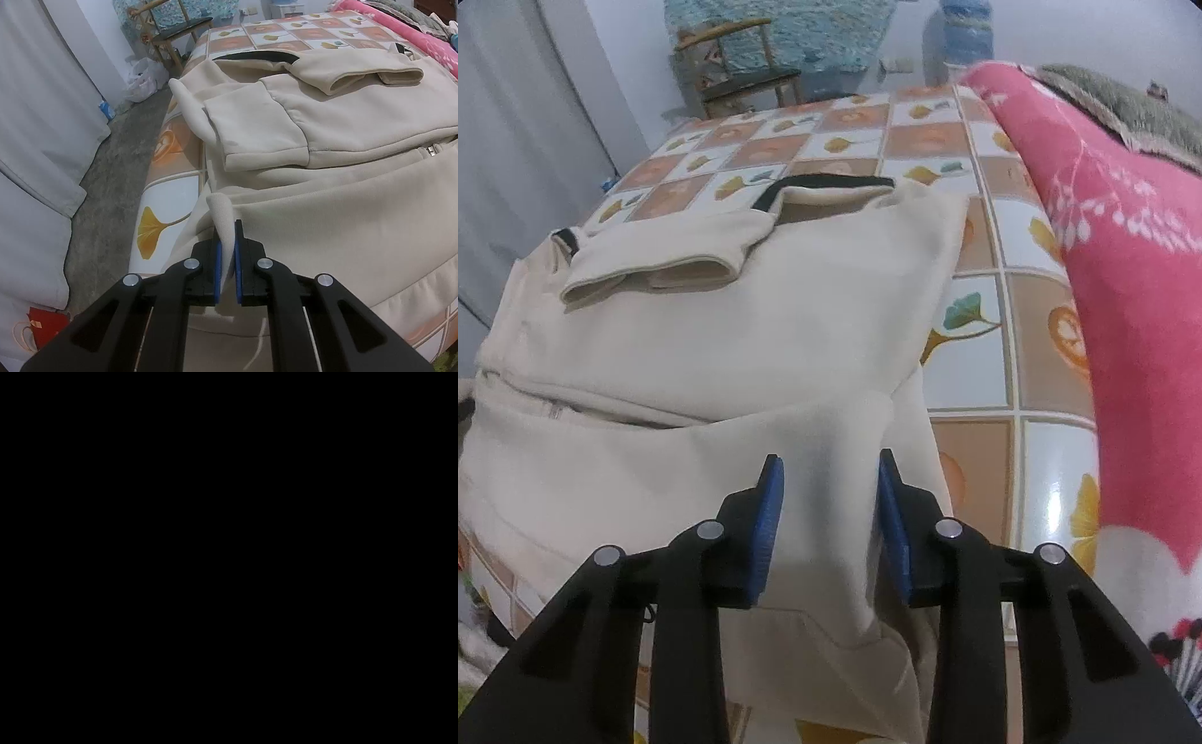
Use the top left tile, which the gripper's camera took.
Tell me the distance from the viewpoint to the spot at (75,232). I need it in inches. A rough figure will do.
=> 33 in
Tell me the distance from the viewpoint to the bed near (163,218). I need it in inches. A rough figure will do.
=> 7 in
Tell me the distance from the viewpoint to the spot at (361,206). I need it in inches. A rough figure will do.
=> 4 in
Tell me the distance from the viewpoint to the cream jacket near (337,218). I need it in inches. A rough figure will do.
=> 4 in
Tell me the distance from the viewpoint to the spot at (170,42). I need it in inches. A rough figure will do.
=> 39 in
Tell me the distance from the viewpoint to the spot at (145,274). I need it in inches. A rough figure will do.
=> 6 in
